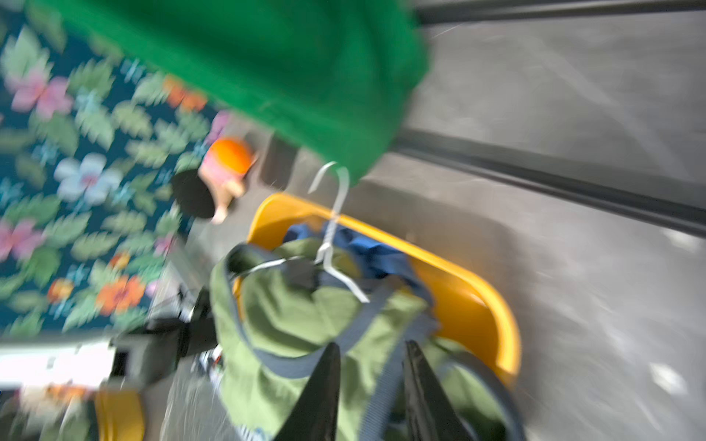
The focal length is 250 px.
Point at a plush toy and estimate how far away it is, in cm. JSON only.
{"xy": [204, 189], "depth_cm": 49.0}
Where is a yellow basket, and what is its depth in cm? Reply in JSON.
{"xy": [471, 311], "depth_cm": 25.9}
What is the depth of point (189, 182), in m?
0.484
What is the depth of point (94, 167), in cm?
52.2
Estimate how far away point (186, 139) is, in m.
0.629
